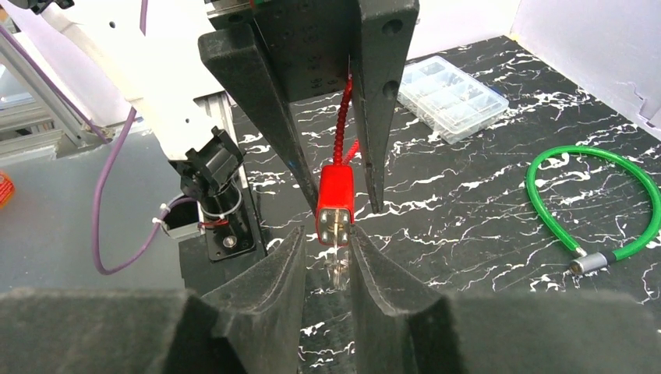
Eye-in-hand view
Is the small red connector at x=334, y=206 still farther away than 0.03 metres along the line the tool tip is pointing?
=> no
